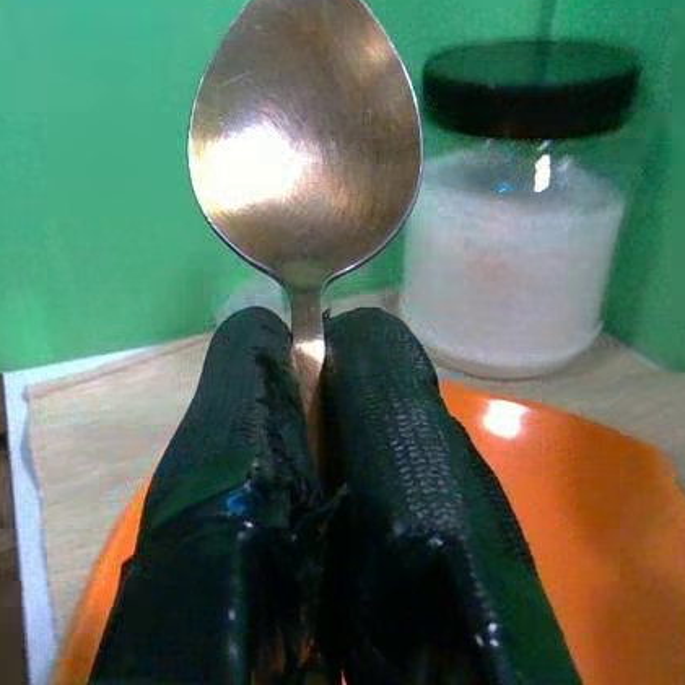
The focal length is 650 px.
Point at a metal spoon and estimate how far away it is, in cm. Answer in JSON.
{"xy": [303, 130], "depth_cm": 11.6}
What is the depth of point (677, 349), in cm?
31.4
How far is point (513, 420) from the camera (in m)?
0.286
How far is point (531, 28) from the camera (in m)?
0.363
